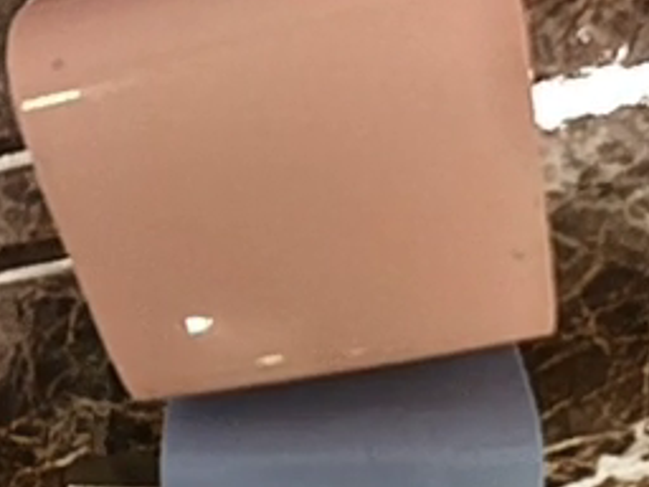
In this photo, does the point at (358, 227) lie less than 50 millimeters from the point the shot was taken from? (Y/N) N
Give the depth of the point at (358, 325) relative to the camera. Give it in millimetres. approximately 78 millimeters
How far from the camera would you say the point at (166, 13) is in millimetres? approximately 66 millimeters
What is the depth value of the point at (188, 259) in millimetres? approximately 74 millimeters
